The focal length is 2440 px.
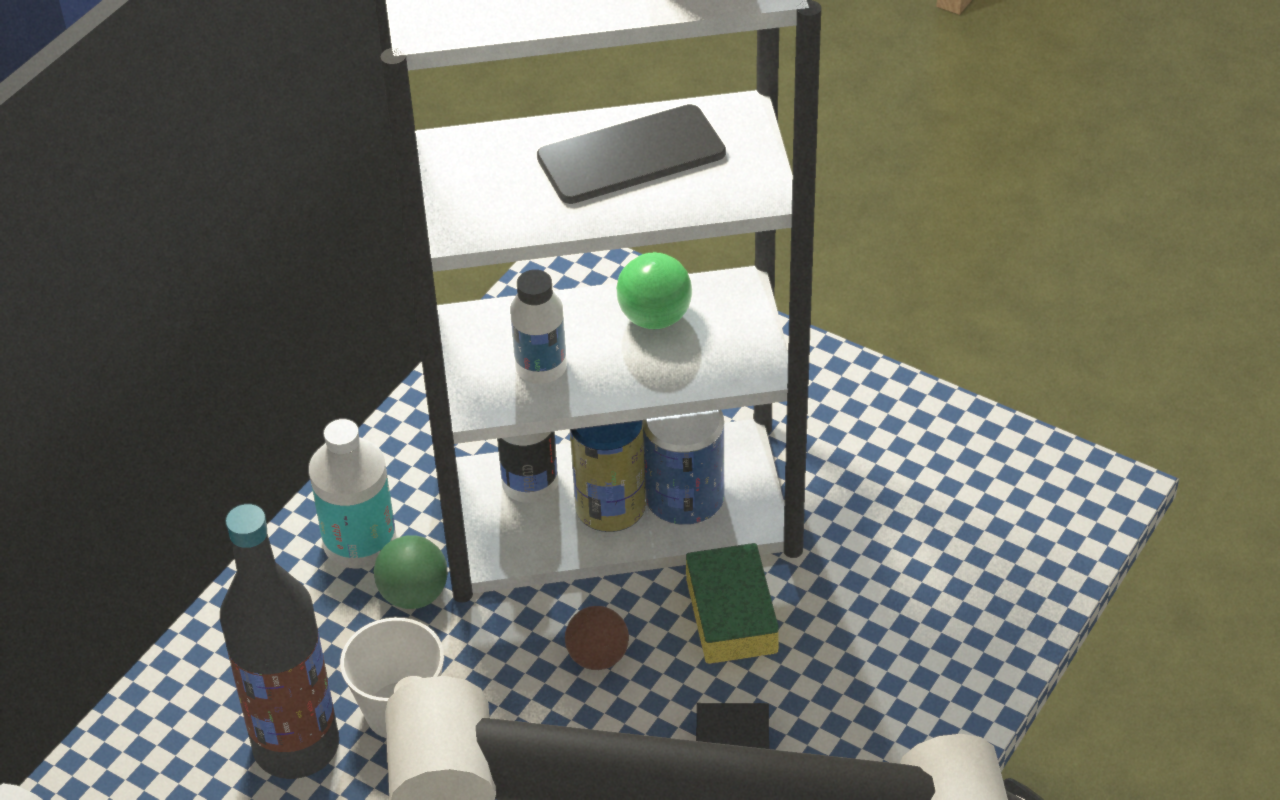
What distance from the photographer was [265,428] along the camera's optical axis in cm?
265.5

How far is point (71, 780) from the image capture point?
2.104m

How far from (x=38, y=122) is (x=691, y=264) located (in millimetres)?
1447

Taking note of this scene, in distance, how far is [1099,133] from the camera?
11.849 ft

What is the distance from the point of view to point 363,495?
7.175 feet

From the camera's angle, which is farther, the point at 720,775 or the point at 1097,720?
the point at 1097,720

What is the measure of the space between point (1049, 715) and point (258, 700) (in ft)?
3.936

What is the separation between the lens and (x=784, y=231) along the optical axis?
3486 mm

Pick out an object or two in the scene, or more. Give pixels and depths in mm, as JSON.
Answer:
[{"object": "cup", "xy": [388, 663], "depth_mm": 2145}, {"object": "block", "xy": [733, 724], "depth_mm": 2094}]

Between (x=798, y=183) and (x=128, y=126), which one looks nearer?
(x=798, y=183)

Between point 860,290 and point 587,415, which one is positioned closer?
point 587,415

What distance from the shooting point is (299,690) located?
6.615 ft

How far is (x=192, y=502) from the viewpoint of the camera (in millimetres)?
2584

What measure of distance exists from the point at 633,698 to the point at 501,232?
18.04 inches

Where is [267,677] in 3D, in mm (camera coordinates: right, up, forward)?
(-304, -226, 1992)

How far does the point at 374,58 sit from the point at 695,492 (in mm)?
644

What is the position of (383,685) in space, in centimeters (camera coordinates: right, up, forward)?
(-22.7, -25.2, 215.6)

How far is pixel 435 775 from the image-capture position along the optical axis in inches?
62.93
